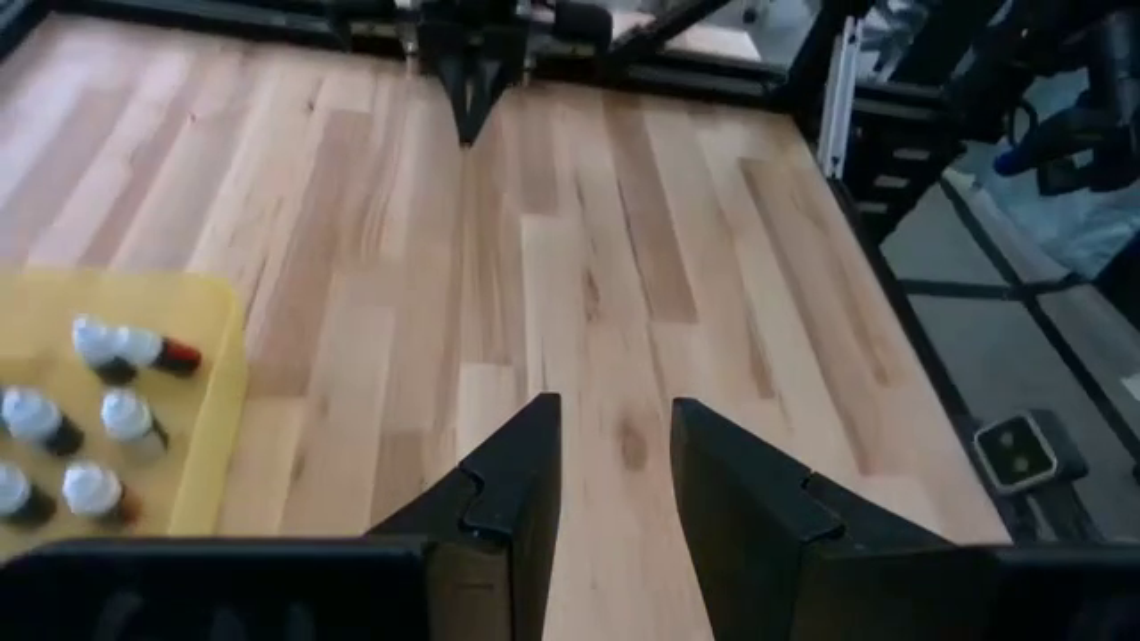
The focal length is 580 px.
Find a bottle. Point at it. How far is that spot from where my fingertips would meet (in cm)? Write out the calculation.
Where the fingertips would meet: at (627, 426), depth ≈ 11.0 cm
Bottle: at (38, 421), depth ≈ 26.6 cm
Ahead = object depth − fingertip depth = 26.6 − 11.0 = 15.6 cm
Right of the fingertips ≈ -26.0 cm
Down from the fingertips ≈ 2.6 cm
Total distance = √(ahead² + right² + down²) = √(15.6² + (-26.0)² + 2.6²) = 30.4 cm
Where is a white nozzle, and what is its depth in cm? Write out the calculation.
Position in the image: (93, 486)
Edges: (92, 463), (92, 515)
Size in pixels = 515 − 463 = 52 px
Actual size ≈ 2.2 cm
Depth = focal length × actual size / size in pixels = 580 × 2.2 / 52 = 24.5 cm
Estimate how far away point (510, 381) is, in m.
0.372
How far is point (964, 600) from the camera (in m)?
0.036
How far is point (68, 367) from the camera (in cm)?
31.8
